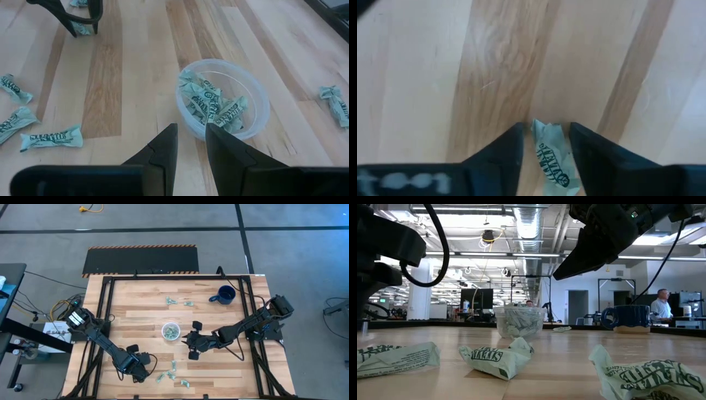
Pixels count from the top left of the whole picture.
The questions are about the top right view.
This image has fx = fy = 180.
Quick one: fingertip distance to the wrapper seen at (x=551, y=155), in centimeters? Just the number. 1.8
